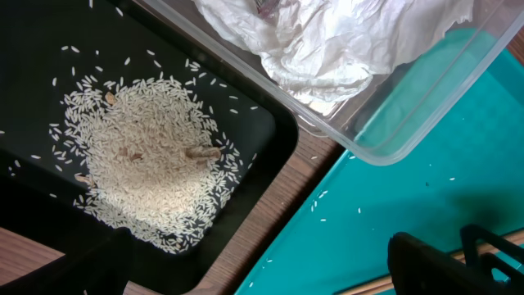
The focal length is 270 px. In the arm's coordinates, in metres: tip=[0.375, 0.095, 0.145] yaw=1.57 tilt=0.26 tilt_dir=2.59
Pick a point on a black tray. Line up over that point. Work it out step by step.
Black tray: at (33, 66)
Going straight down, the gripper lands at: (238, 147)
Gap right in the picture ≈ -0.157 m
Gap up in the picture ≈ 0.068 m
Picture right, in the arm's axes = (cos(yaw), sin(yaw)) = (cos(1.57), sin(1.57)) = (0.001, 1.000)
Picture up, in the arm's axes = (-sin(yaw), cos(yaw)) = (-1.000, 0.001)
Move = gap right × picture right + gap up × picture up = -0.157 × (0.001, 1.000) + 0.068 × (-1.000, 0.001) = (-0.068, -0.157) m
Goal = tip + move = (0.375, 0.095) + (-0.068, -0.157) = (0.307, -0.062) m
Distance to move = √((-0.068)² + (-0.157)²) = 0.171 m
Lined up before moving (within 0.02 m)? 0.171 ≥ 0.02, so no
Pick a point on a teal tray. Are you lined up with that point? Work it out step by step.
Teal tray: at (393, 188)
Going straight down, the gripper lands at: (238, 147)
Gap right in the picture ≈ 0.157 m
Gap up in the picture ≈ -0.047 m
Picture right, in the arm's axes = (cos(yaw), sin(yaw)) = (cos(1.57), sin(1.57)) = (0.001, 1.000)
Picture up, in the arm's axes = (-sin(yaw), cos(yaw)) = (-1.000, 0.001)
Move = gap right × picture right + gap up × picture up = 0.157 × (0.001, 1.000) + (-0.047) × (-1.000, 0.001) = (0.047, 0.157) m
Goal = tip + move = (0.375, 0.095) + (0.047, 0.157) = (0.422, 0.252) m
Distance to move = √(0.047² + 0.157²) = 0.164 m
Lined up (within 0.02 m)? 0.164 ≥ 0.02, so no
